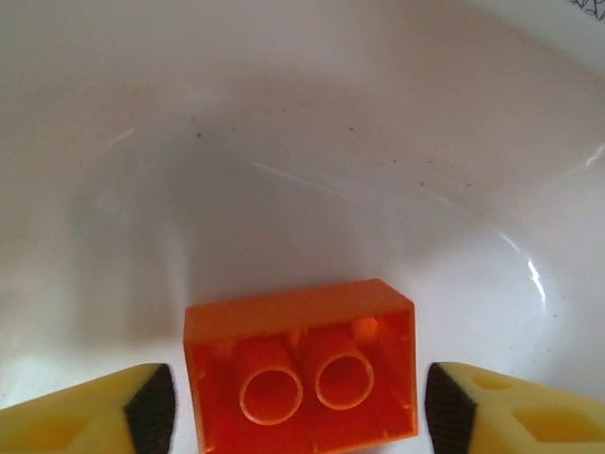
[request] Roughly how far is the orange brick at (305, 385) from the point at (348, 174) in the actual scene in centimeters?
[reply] 4.8 cm
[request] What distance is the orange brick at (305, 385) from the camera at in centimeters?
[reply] 9.3 cm
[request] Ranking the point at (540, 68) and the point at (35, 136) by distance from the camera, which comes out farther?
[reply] the point at (540, 68)
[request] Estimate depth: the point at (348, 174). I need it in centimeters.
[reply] 10.2 cm
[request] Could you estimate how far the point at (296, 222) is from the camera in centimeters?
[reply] 10.5 cm
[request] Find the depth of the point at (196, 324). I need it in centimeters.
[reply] 9.3 cm
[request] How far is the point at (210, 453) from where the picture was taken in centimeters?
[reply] 8.8 cm
